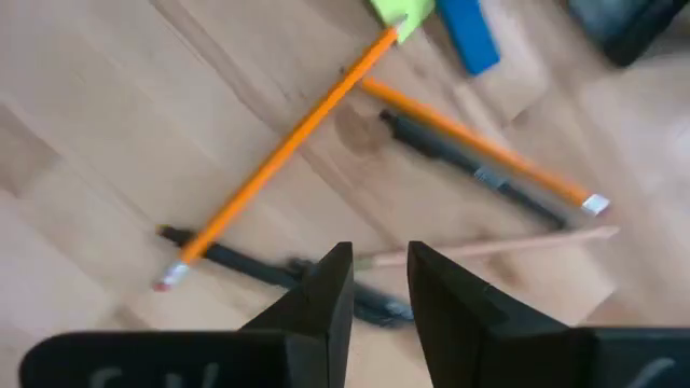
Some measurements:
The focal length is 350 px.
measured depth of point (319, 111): 18.0 cm
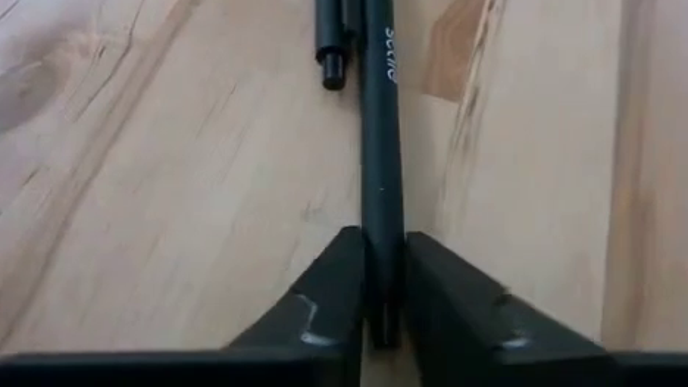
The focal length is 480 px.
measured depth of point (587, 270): 7.5 cm
